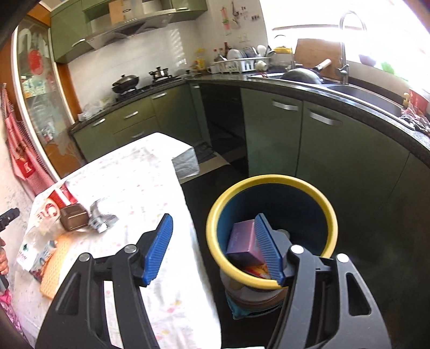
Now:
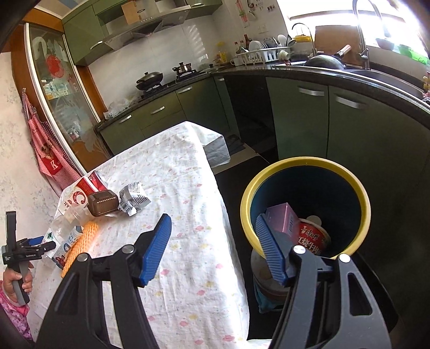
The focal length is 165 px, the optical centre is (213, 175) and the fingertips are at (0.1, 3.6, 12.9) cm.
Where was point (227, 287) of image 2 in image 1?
[196, 305]
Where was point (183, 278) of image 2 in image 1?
[153, 296]
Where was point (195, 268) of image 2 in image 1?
[164, 287]
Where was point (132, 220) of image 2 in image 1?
[102, 236]
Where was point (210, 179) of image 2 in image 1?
[176, 198]
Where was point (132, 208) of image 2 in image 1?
[102, 224]
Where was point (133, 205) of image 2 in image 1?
[103, 221]
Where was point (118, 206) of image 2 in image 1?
[89, 222]
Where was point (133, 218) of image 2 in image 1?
[103, 234]
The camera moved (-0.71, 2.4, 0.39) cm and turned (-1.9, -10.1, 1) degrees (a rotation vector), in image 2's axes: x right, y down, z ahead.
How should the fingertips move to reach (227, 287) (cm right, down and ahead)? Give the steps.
Match in image 1: (196, 305)
Lens distortion: too large to triangulate
Estimated depth ~ 14.2 cm
Right of the camera ~ 1.5 cm
Down from the camera ~ 11.6 cm
Offset = (right, down, depth) - fingertips = (1.5, 11.6, 14.2) - (0.1, 3.6, 12.9) = (1.4, 8.0, 1.3) cm
Would closing now pinch that exact spot? no
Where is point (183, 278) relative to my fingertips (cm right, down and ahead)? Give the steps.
Match in image 1: (153, 296)
Lens distortion: too large to triangulate
Estimated depth ~ 16.0 cm
Right of the camera ~ -3.4 cm
Down from the camera ~ 11.7 cm
Offset = (right, down, depth) - fingertips = (-3.4, 11.7, 16.0) - (0.1, 3.6, 12.9) = (-3.5, 8.1, 3.1) cm
Would closing now pinch that exact spot? no
